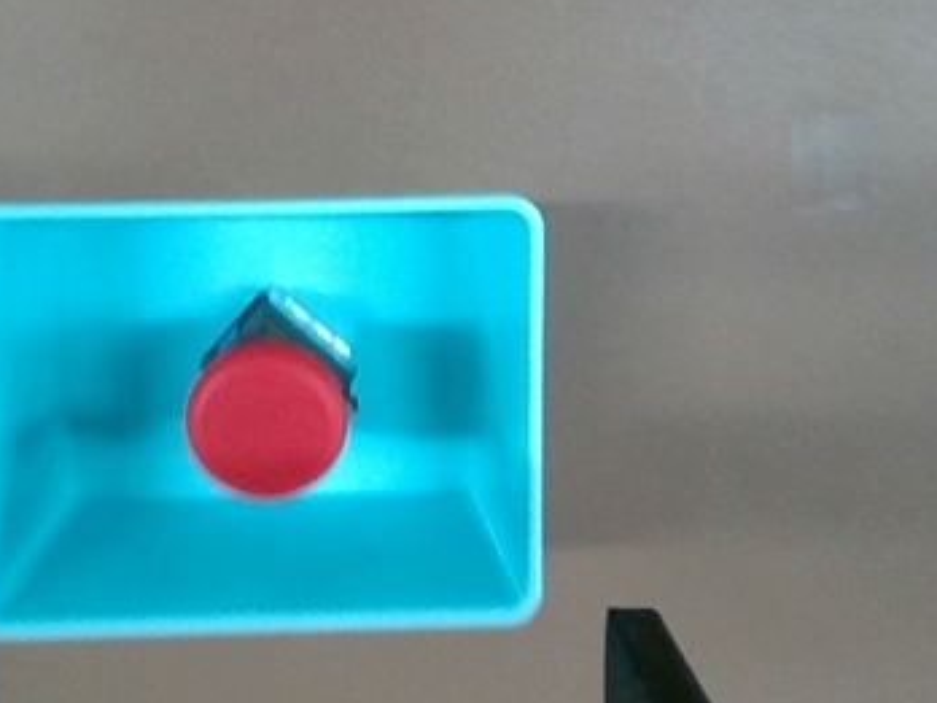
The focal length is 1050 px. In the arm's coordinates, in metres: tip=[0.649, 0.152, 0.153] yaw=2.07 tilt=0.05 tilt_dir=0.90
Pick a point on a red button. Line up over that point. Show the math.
Red button: at (267, 408)
Going straight down, the gripper lands at: (319, 460)
Gap right in the picture ≈ -0.012 m
Gap up in the picture ≈ 0.013 m
Picture right, in the arm's axes = (cos(yaw), sin(yaw)) = (cos(2.07), sin(2.07)) = (-0.479, 0.878)
Picture up, in the arm's axes = (-sin(yaw), cos(yaw)) = (-0.878, -0.479)
Move = gap right × picture right + gap up × picture up = -0.012 × (-0.479, 0.878) + 0.013 × (-0.878, -0.479) = (-0.006, -0.017) m
New position = tip + move = (0.649, 0.152) + (-0.006, -0.017) = (0.643, 0.135) m
Length of the move = √((-0.006)² + (-0.017)²) = 0.018 m
Lined up before the move (within 0.02 m)? 0.018 < 0.02, so yes
